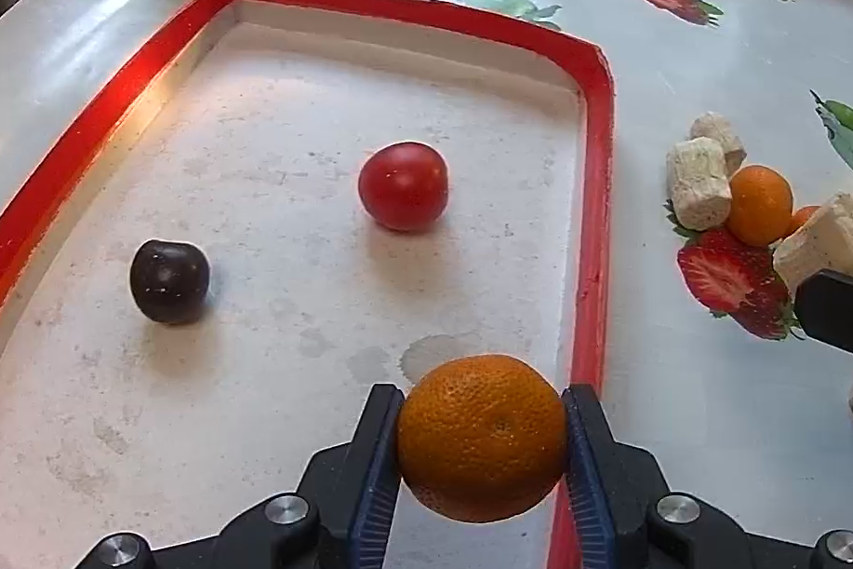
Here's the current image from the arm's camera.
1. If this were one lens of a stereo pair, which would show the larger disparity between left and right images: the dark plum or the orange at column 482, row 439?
the orange
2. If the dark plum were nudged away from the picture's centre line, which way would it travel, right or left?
left
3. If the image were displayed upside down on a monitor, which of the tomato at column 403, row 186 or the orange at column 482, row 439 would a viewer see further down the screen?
the tomato
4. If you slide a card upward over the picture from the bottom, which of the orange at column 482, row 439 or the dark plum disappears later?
the dark plum
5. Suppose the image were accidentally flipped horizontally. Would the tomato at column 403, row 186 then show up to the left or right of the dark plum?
left
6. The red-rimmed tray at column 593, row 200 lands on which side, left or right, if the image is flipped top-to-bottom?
right
